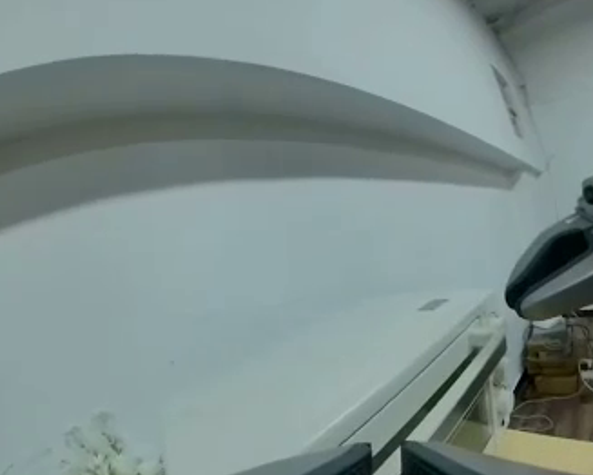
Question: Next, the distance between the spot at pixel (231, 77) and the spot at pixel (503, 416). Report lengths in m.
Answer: I'd say 0.74 metres.

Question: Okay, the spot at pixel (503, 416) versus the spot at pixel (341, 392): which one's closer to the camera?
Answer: I'd say the spot at pixel (341, 392).

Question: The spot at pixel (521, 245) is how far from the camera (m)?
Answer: Looks like 1.51 metres.

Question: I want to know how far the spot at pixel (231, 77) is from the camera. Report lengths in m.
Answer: 0.50 metres or so.

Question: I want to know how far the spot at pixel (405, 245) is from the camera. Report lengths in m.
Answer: That's 0.82 metres.

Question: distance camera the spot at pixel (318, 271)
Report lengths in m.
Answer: I'd say 0.64 metres.

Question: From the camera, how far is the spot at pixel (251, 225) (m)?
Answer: Estimated at 0.59 metres.

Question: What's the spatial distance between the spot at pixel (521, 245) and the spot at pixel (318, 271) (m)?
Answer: I'd say 1.72 metres.

